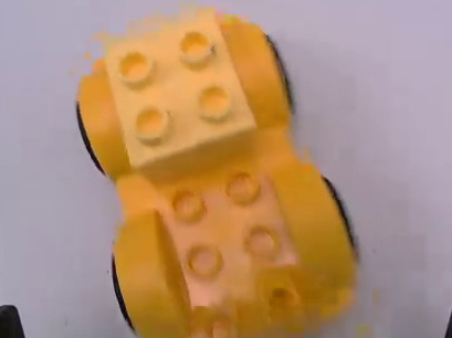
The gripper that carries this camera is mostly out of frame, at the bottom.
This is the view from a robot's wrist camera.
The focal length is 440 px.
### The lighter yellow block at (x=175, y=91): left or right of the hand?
left

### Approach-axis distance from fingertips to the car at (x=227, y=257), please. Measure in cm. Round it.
2

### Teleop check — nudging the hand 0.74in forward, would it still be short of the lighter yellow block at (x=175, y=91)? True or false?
true

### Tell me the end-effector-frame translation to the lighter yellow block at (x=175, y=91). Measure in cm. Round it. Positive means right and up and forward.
[-2, 4, 3]

